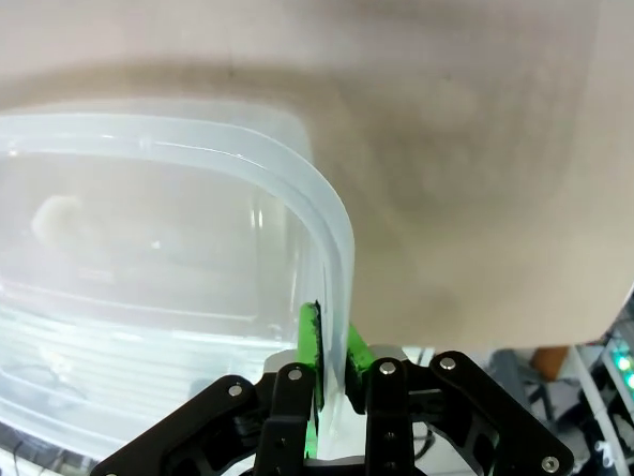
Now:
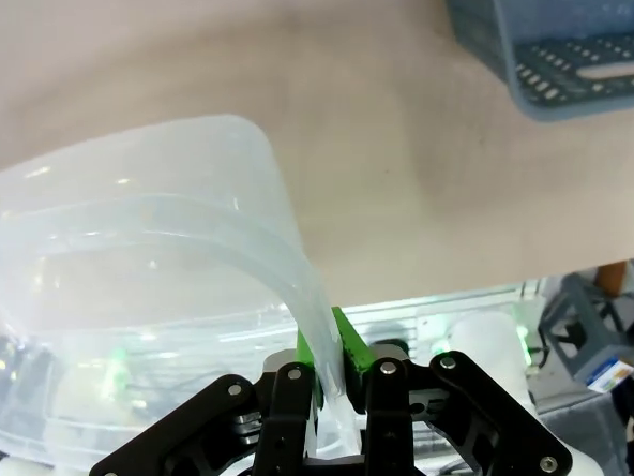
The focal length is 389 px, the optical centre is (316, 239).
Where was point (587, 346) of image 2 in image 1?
hidden
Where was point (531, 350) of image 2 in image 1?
hidden
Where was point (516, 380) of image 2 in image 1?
hidden
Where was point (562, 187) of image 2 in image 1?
[420, 180]
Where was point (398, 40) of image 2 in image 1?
out of view
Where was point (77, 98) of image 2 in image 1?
out of view
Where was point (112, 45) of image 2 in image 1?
out of view
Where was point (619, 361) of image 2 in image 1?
hidden
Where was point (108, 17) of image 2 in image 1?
out of view
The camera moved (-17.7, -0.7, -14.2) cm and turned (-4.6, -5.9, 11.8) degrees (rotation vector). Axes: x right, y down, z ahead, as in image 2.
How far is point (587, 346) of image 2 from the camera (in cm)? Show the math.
Match in image 1: hidden, so can't triangulate
Depth by eye ≈ 131.3 cm
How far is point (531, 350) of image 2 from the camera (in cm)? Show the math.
Match in image 1: hidden, so can't triangulate
Depth by eye ≈ 63.2 cm
